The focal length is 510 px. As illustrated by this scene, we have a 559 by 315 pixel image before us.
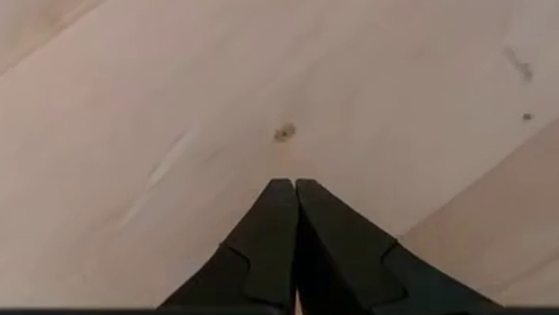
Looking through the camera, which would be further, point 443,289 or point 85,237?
point 85,237

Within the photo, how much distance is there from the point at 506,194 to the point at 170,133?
8.5 cm

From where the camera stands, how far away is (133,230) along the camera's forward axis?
0.13 meters

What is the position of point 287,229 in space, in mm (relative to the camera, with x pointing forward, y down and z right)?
(82, 11, 1)

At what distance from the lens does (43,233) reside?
0.13 meters

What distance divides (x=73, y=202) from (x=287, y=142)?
2.21 inches

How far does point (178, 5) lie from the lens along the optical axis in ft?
0.42

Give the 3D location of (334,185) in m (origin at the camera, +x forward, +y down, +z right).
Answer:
(0.129, 0.007, 0.013)

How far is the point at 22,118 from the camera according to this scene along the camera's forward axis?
0.416 ft

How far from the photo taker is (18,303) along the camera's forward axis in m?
0.13

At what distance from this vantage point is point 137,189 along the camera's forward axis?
0.418ft

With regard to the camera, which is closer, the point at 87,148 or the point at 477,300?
the point at 477,300

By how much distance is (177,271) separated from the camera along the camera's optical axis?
0.417 feet

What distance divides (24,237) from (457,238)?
108 mm

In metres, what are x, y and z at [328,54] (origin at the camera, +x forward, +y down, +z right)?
(0.130, -0.026, 0.012)

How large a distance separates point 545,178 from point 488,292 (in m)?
0.03

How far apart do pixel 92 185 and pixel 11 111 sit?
0.095 feet

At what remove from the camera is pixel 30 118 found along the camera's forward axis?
0.13 meters

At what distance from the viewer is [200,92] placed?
0.13 m

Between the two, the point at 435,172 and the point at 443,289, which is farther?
the point at 435,172

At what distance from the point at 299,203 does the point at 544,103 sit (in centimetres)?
7.7
